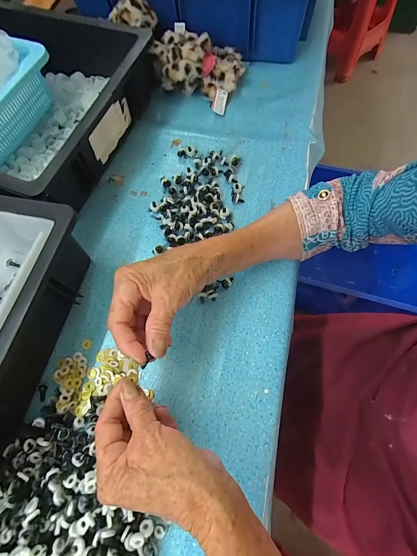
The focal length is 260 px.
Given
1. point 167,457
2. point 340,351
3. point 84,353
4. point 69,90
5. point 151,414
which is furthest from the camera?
point 69,90

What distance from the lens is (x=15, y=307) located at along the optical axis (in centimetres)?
29.4

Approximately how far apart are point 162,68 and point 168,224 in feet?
0.950

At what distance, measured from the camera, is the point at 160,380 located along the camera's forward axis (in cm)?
29.5

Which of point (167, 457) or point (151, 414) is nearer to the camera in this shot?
point (167, 457)

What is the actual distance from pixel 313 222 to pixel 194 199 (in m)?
0.168

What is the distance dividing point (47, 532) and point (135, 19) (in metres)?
0.651

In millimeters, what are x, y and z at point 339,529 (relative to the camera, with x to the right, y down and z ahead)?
(165, 317, 324)

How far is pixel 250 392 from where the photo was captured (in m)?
0.282

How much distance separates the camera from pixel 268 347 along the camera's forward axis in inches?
11.81

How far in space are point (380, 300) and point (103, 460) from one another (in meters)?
0.827

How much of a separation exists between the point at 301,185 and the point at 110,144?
0.947ft

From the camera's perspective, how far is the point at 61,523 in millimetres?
230

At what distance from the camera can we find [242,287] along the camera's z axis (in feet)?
1.091

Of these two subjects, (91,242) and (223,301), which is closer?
(223,301)

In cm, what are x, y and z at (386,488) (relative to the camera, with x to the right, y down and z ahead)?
(23.3, 27.7, 34.0)

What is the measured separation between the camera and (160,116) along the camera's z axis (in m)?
0.451

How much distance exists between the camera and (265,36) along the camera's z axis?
1.492 feet

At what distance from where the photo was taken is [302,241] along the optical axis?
302 mm

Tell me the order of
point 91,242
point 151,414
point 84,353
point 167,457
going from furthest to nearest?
point 91,242 > point 84,353 > point 151,414 > point 167,457

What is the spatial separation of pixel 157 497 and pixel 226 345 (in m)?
0.160

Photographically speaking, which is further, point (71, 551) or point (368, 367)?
point (368, 367)

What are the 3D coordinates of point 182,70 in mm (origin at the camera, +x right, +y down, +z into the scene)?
(-41, -327, 426)
